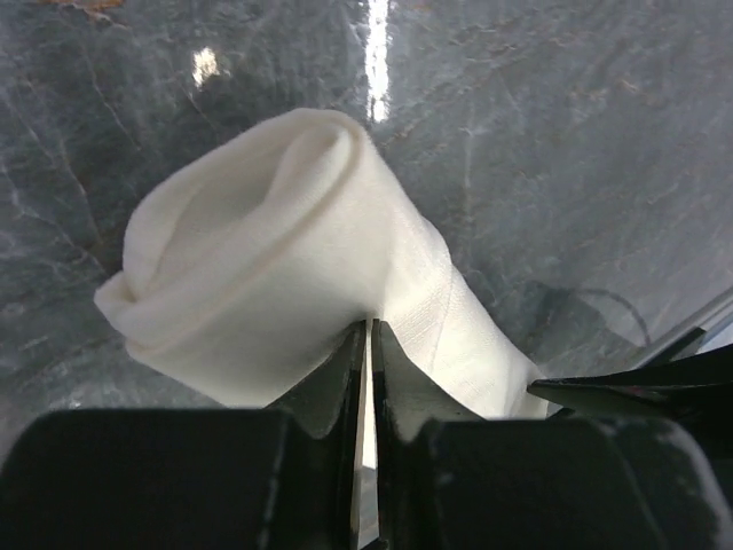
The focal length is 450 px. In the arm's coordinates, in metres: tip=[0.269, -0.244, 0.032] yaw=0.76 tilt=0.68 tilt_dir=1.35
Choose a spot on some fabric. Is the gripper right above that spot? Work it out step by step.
Fabric: at (289, 237)
Where the gripper would land: (332, 301)
Offset right in the picture ≈ -0.022 m
Offset up in the picture ≈ 0.039 m
Picture right, in the arm's axes = (cos(yaw), sin(yaw)) = (cos(0.76), sin(0.76)) = (0.725, 0.689)
Picture up, in the arm's axes = (-sin(yaw), cos(yaw)) = (-0.689, 0.725)
Move = offset right × picture right + offset up × picture up = -0.022 × (0.725, 0.689) + 0.039 × (-0.689, 0.725) = (-0.043, 0.013) m
Target = tip + move = (0.269, -0.244) + (-0.043, 0.013) = (0.226, -0.231) m
Length of the move = √((-0.043)² + 0.013²) = 0.045 m
Lined up (within 0.02 m)? 0.045 ≥ 0.02, so no
